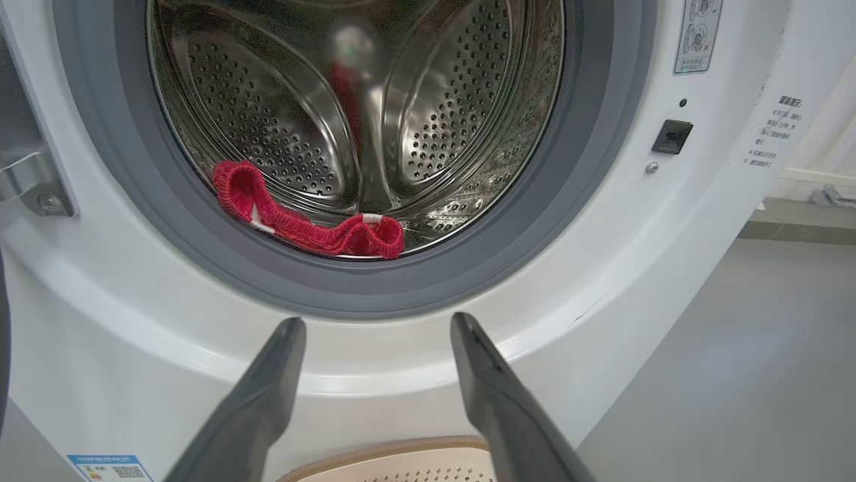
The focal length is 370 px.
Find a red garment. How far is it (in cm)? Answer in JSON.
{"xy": [368, 234], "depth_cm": 32.3}
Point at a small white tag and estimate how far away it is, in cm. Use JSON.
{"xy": [115, 474], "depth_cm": 35.6}
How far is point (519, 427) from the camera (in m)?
0.066
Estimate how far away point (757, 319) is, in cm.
79.9
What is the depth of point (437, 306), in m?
0.296
